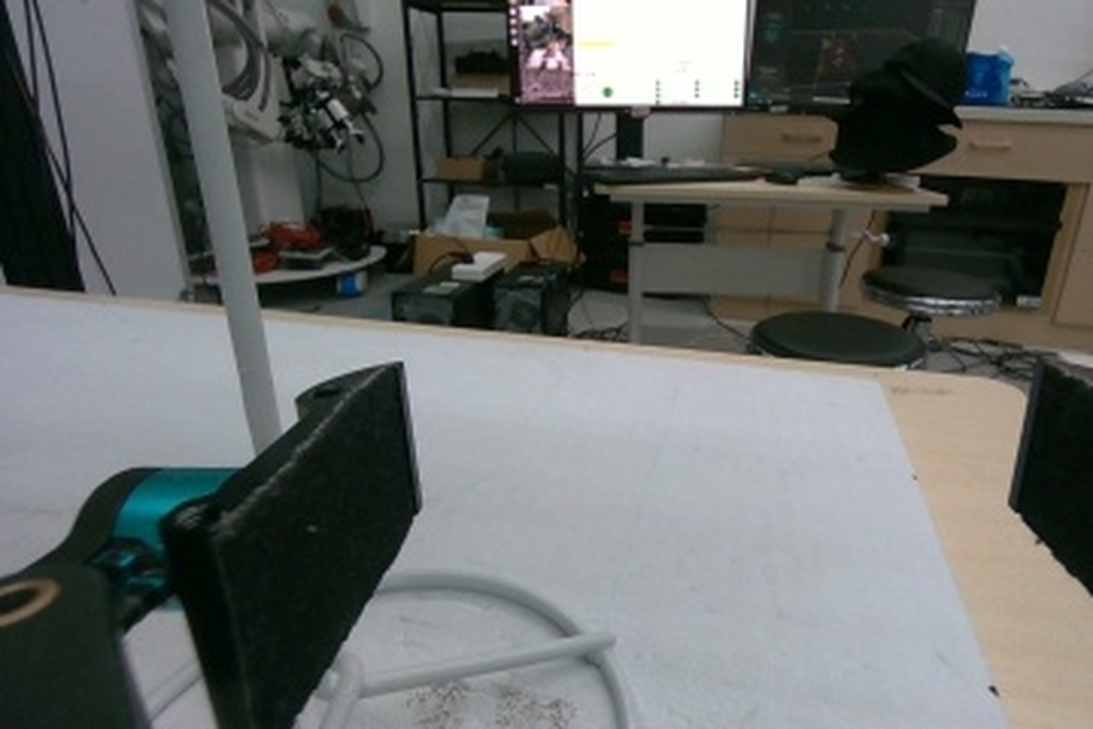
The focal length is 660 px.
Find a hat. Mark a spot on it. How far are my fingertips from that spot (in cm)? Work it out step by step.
Where the fingertips would meet: pixel (695, 402), depth: about 11.2 cm
Hat: pixel (891, 141), depth: about 146.8 cm
Forward = object depth - fingertip depth = 146.8 - 11.2 = 135.6 cm
Right of the fingertips: about 54.5 cm
Down from the fingertips: about -50.3 cm
Distance = sqrt(forward^2 + right^2 + down^2) = sqrt(135.6^2 + 54.5^2 + (-50.3)^2) = 154.6 cm
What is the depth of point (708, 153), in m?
2.817
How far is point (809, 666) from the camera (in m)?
0.205
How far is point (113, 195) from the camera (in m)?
1.868
